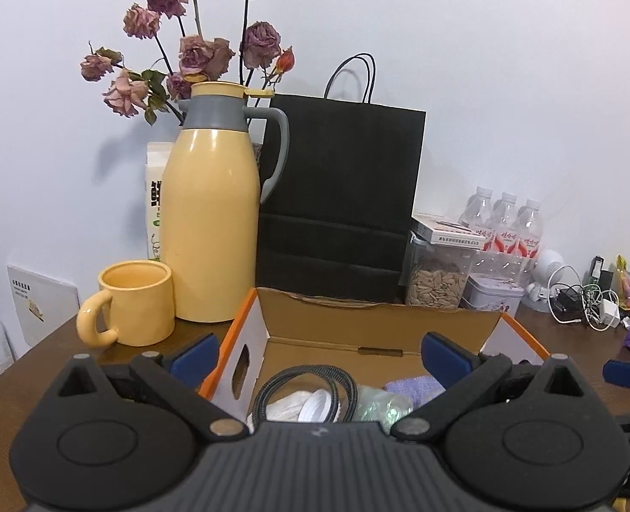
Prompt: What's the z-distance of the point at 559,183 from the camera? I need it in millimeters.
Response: 551 mm

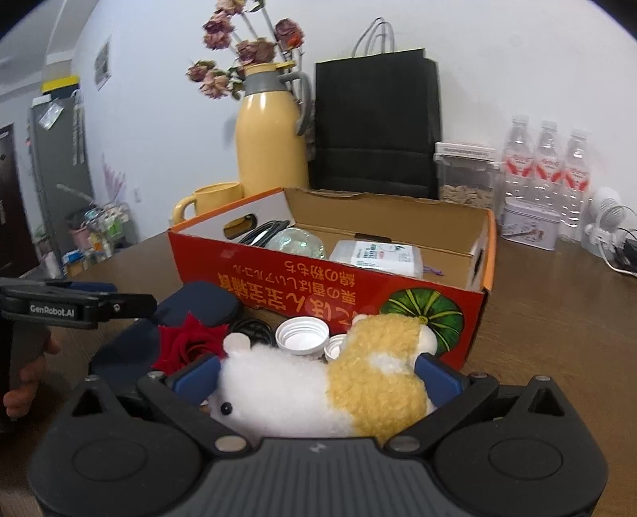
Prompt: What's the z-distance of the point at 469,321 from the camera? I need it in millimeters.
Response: 169 mm

